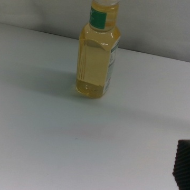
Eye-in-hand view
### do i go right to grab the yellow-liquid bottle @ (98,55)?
yes

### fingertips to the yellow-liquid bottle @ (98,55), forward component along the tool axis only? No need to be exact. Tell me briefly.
About 28 centimetres.

